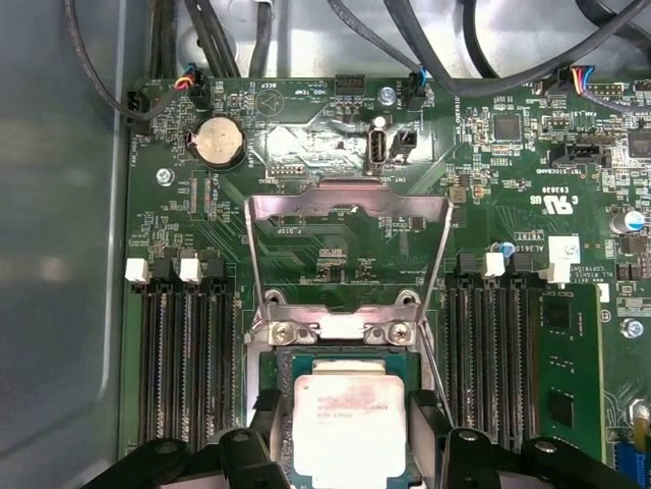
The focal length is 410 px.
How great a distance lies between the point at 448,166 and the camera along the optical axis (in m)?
0.17

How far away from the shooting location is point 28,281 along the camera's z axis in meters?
0.12

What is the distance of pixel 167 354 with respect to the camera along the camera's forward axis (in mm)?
162

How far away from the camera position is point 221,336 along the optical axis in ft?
0.54

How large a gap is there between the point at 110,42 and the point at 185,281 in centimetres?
10.1

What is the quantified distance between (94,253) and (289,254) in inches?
2.93

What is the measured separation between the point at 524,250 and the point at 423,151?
0.194 ft

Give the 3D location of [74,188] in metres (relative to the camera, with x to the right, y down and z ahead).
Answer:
(-0.086, -0.021, 0.139)

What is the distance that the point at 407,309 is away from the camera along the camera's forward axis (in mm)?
162

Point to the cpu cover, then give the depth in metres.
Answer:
(349, 202), 0.170 metres

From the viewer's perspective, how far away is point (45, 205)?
0.12 metres

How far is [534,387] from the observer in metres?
0.16

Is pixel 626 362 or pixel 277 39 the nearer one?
pixel 626 362

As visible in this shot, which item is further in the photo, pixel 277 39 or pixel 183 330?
pixel 277 39

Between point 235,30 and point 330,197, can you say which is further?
point 235,30

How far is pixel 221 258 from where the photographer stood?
15.6 centimetres

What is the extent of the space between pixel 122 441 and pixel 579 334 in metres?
0.18

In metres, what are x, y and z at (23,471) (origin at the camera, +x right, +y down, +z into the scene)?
(-0.086, 0.064, 0.115)
